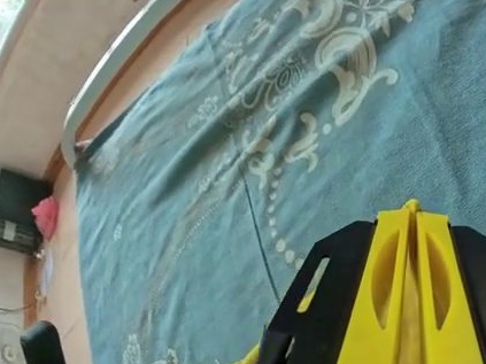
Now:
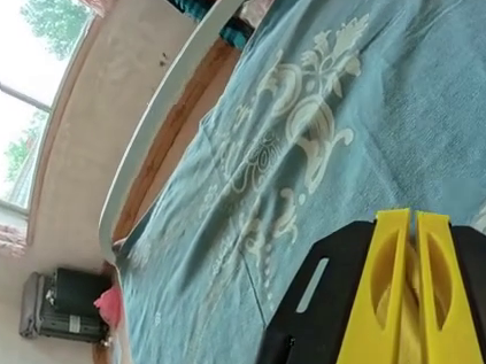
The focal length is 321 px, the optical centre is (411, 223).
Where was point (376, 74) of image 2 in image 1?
[433, 25]
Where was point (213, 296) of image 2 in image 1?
[195, 215]
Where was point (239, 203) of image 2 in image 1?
[245, 120]
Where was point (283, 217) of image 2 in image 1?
[300, 142]
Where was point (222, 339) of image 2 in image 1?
[202, 262]
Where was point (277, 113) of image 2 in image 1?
[308, 35]
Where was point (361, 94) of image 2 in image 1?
[411, 40]
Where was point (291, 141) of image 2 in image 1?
[322, 67]
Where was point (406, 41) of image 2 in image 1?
[467, 5]
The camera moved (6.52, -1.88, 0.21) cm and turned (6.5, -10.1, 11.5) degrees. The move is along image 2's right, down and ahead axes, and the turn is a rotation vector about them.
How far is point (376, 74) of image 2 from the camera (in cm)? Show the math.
In image 1: (433, 25)
Lens distortion: too large to triangulate
Depth ≈ 27.9 cm
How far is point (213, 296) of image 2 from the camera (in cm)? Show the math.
In image 1: (195, 215)
Lens distortion: too large to triangulate
Depth ≈ 33.9 cm
